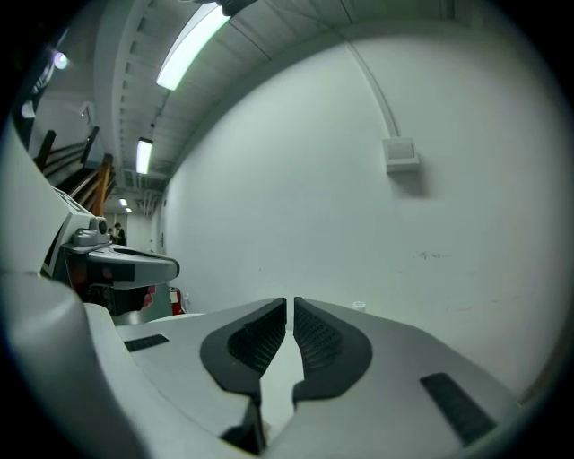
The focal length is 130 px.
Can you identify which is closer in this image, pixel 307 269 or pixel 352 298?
pixel 352 298

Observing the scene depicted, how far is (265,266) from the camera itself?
56.8cm

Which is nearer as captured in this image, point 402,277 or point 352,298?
point 402,277

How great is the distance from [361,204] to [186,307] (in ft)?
6.47

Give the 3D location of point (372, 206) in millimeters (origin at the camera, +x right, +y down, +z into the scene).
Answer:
(234, -68, 350)

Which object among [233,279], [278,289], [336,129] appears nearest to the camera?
[336,129]

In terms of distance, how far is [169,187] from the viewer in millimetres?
2174

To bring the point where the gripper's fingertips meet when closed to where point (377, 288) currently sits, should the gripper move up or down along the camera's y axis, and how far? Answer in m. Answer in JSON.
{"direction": "down", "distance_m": 0.110}

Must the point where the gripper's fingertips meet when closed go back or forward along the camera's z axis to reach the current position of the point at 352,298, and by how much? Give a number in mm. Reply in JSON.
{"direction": "forward", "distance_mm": 259}

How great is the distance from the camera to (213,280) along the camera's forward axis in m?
0.84

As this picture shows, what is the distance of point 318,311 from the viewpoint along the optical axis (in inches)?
3.20

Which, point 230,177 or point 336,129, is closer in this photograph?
point 336,129

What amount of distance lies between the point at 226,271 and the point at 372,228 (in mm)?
764

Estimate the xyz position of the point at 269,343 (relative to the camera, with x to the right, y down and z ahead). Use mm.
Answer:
(-14, 77, 76)

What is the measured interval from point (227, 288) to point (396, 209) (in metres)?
0.89

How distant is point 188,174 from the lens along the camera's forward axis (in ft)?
4.32

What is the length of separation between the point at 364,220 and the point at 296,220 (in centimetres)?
23.0

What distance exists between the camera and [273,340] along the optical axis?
8.1cm

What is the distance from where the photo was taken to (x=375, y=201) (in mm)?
345

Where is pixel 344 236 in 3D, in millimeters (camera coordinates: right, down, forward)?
(164, 17, 392)

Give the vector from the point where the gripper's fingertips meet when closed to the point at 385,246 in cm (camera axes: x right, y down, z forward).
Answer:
(26.6, -0.8, 22.0)

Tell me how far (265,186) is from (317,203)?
0.27 metres

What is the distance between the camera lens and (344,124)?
0.39 metres

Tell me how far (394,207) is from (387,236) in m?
0.08

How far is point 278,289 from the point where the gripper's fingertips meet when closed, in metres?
0.46

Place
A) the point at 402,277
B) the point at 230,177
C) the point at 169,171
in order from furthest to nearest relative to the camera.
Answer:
the point at 169,171 → the point at 230,177 → the point at 402,277

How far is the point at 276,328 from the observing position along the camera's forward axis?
86 millimetres
